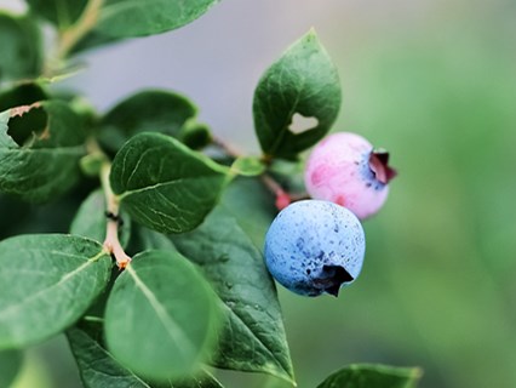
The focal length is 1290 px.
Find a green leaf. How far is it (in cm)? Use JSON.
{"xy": [27, 290], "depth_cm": 15.5}
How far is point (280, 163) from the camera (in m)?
0.201
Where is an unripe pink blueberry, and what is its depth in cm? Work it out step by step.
Location: (349, 173)
Opposite edges: (311, 153), (388, 195)
Apparent size = sqrt((388 - 311)^2 + (195 - 153)^2) = 88 px
Actual size ≈ 1.2 cm
Distance from the camera = focal length * actual size / apparent size = 1290 * 1.2 / 88 = 17.6 cm
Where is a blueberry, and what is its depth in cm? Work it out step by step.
Location: (315, 247)
Opposite edges: (264, 252), (363, 243)
Apparent size = sqrt((363 - 264)^2 + (252 - 243)^2) = 99 px
Actual size ≈ 1.3 cm
Distance from the camera = focal length * actual size / apparent size = 1290 * 1.3 / 99 = 16.9 cm
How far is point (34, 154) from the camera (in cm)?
18.2
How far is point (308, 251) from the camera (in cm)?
16.7
